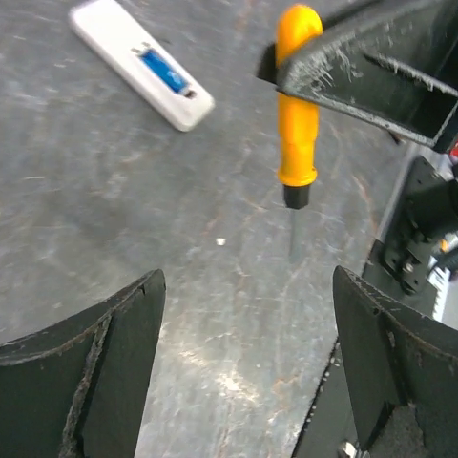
Could the gripper sweep through the whole left half of the photo and hit the white remote control?
yes

If the wrist turned the camera toward the white remote control, would it be turning left or right?
left

